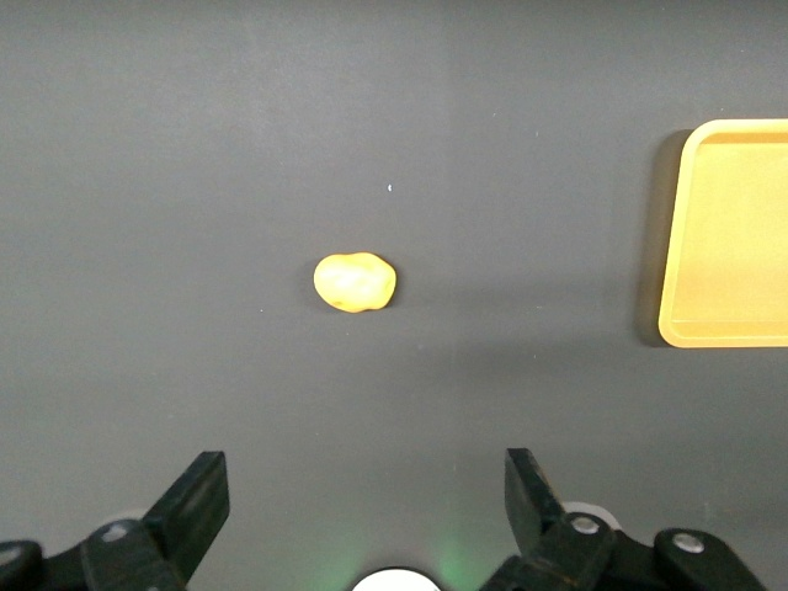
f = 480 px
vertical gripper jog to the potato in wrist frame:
5.1cm up.
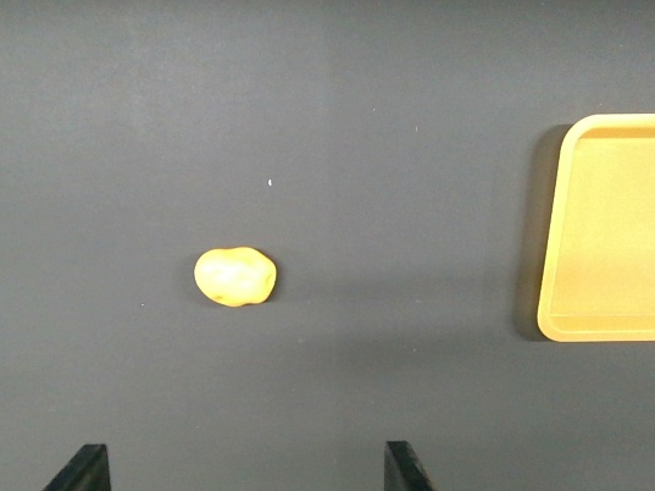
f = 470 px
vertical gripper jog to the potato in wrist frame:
5.2cm up.
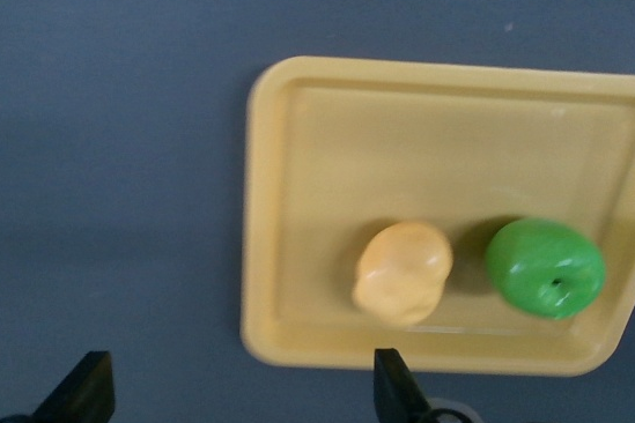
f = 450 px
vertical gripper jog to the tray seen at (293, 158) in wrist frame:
8.5cm up.
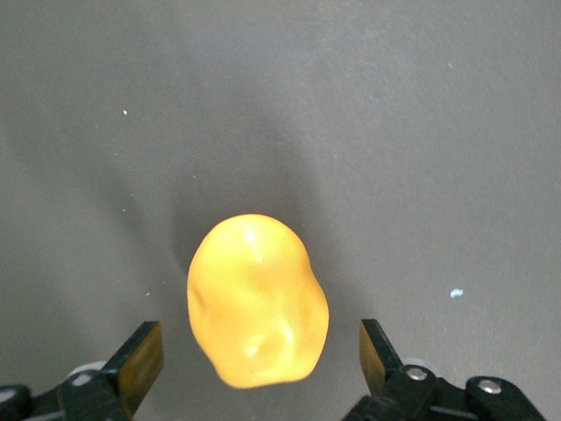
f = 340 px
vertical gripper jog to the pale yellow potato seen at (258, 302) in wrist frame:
2.4cm up.
